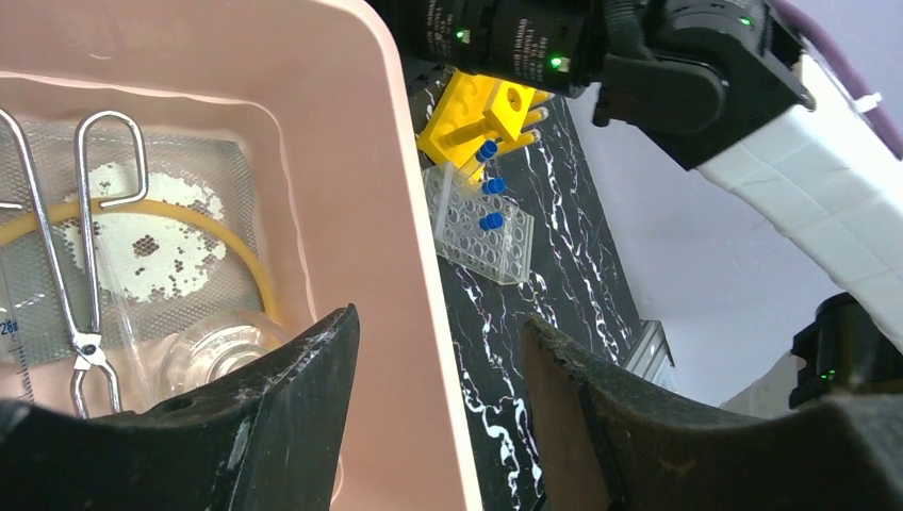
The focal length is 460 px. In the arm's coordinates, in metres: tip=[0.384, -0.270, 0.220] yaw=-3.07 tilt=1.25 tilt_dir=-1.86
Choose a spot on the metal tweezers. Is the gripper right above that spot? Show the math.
Metal tweezers: pixel (85, 340)
Going straight down, the gripper lands at: (240, 335)
Error right in the picture ≈ -0.066 m
Error up in the picture ≈ -0.004 m
Picture right, in the arm's axes = (cos(yaw), sin(yaw)) = (cos(-3.07), sin(-3.07)) = (-0.997, -0.072)
Picture up, in the arm's axes = (-sin(yaw), cos(yaw)) = (0.072, -0.997)
Move = error right · picture right + error up · picture up = -0.066 · (-0.997, -0.072) + (-0.004) · (0.072, -0.997) = (0.066, 0.009) m
New position = tip + move = (0.384, -0.270) + (0.066, 0.009) = (0.450, -0.261) m
Length of the move = √(0.066² + 0.009²) = 0.067 m
Lined up (within 0.02 m)? 0.067 ≥ 0.02, so no
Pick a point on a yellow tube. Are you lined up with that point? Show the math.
Yellow tube: pixel (183, 213)
Going straight down, the gripper lands at: (240, 335)
Error right in the picture ≈ -0.030 m
Error up in the picture ≈ 0.069 m
Picture right, in the arm's axes = (cos(yaw), sin(yaw)) = (cos(-3.07), sin(-3.07)) = (-0.997, -0.072)
Picture up, in the arm's axes = (-sin(yaw), cos(yaw)) = (0.072, -0.997)
Move = error right · picture right + error up · picture up = -0.030 · (-0.997, -0.072) + 0.069 · (0.072, -0.997) = (0.035, -0.067) m
New position = tip + move = (0.384, -0.270) + (0.035, -0.067) = (0.419, -0.337) m
Length of the move = √(0.035² + (-0.067)²) = 0.076 m
Lined up (within 0.02 m)? 0.076 ≥ 0.02, so no
